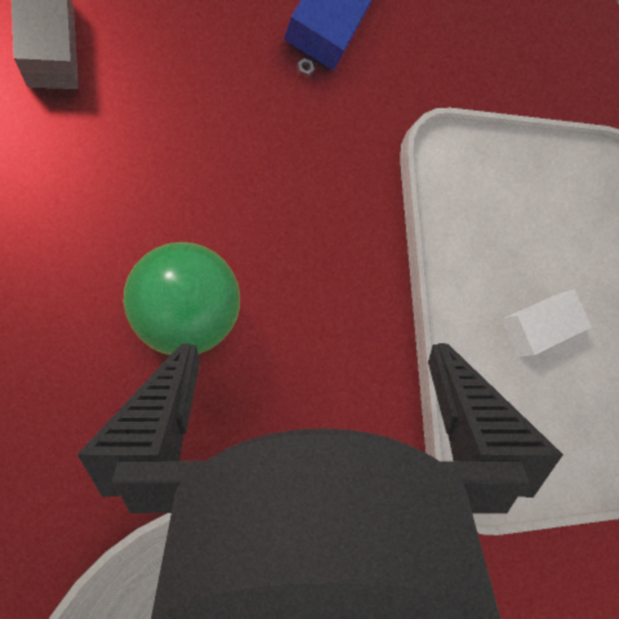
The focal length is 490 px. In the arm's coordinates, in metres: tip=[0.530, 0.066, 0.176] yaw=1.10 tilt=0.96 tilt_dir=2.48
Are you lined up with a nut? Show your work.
Nut: pixel (306, 65)
Where the gripper would land if it went straight down: (253, 372)
Gap right in the image ≈ 0.031 m
Gap up in the image ≈ 0.200 m
Image right, in the arm's axes = (cos(yaw), sin(yaw)) = (cos(1.10), sin(1.10)) = (0.454, 0.891)
Image up, in the arm's axes = (-sin(yaw), cos(yaw)) = (-0.891, 0.454)
Move = gap right × image right + gap up × image up = 0.031 × (0.454, 0.891) + 0.200 × (-0.891, 0.454) = (-0.164, 0.118) m
Goal = tip + move = (0.530, 0.066) + (-0.164, 0.118) = (0.366, 0.184) m
Length of the move = √((-0.164)² + 0.118²) = 0.202 m
Lined up (within 0.02 m)? 0.202 ≥ 0.02, so no
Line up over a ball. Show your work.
Ball: pixel (181, 298)
Where the gripper would land if it went straight down: (253, 372)
Gap right in the image ≈ -0.043 m
Gap up in the image ≈ 0.029 m
Image right, in the arm's axes = (cos(yaw), sin(yaw)) = (cos(1.10), sin(1.10)) = (0.454, 0.891)
Image up, in the arm's axes = (-sin(yaw), cos(yaw)) = (-0.891, 0.454)
Move = gap right × image right + gap up × image up = -0.043 × (0.454, 0.891) + 0.029 × (-0.891, 0.454) = (-0.045, -0.025) m
Goal = tip + move = (0.530, 0.066) + (-0.045, -0.025) = (0.485, 0.041) m
Length of the move = √((-0.045)² + (-0.025)²) = 0.051 m
Lined up before the move (within 0.02 m)? 0.051 ≥ 0.02, so no
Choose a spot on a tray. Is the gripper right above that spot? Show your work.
Tray: pixel (533, 244)
Where the gripper would land if it went straight down: (253, 372)
Gap right in the image ≈ 0.193 m
Gap up in the image ≈ 0.090 m
Image right, in the arm's axes = (cos(yaw), sin(yaw)) = (cos(1.10), sin(1.10)) = (0.454, 0.891)
Image up, in the arm's axes = (-sin(yaw), cos(yaw)) = (-0.891, 0.454)
Move = gap right × image right + gap up × image up = 0.193 × (0.454, 0.891) + 0.090 × (-0.891, 0.454) = (0.007, 0.213) m
Goal = tip + move = (0.530, 0.066) + (0.007, 0.213) = (0.537, 0.279) m
Length of the move = √(0.007² + 0.213²) = 0.213 m
Lined up (within 0.02 m)? 0.213 ≥ 0.02, so no
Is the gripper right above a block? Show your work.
Block: pixel (546, 324)
Where the gripper would land if it went straight down: (253, 372)
Gap right in the image ≈ 0.184 m
Gap up in the image ≈ 0.032 m
Image right, in the arm's axes = (cos(yaw), sin(yaw)) = (cos(1.10), sin(1.10)) = (0.454, 0.891)
Image up, in the arm's axes = (-sin(yaw), cos(yaw)) = (-0.891, 0.454)
Move = gap right × image right + gap up × image up = 0.184 × (0.454, 0.891) + 0.032 × (-0.891, 0.454) = (0.055, 0.178) m
Goal = tip + move = (0.530, 0.066) + (0.055, 0.178) = (0.585, 0.244) m
Length of the move = √(0.055² + 0.178²) = 0.186 m
Lined up (within 0.02 m)? 0.186 ≥ 0.02, so no
